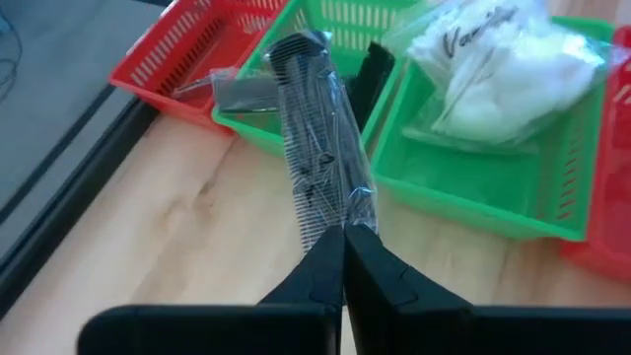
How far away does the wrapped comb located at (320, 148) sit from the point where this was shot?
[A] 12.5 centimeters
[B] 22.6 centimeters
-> A
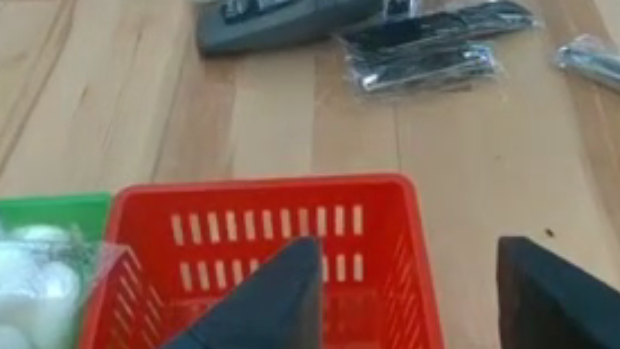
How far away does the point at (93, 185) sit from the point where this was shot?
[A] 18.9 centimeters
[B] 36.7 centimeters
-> B
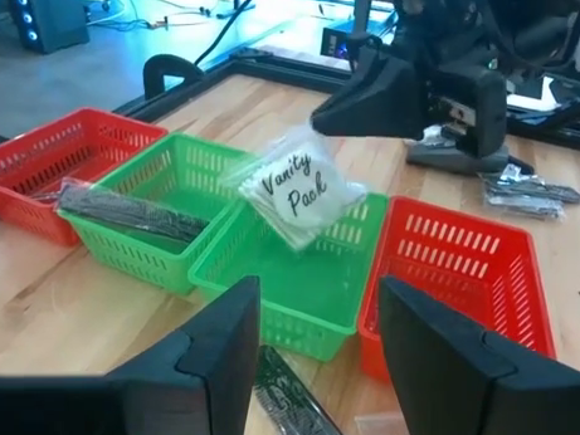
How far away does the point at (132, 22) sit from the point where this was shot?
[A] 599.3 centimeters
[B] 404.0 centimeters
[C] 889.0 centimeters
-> B
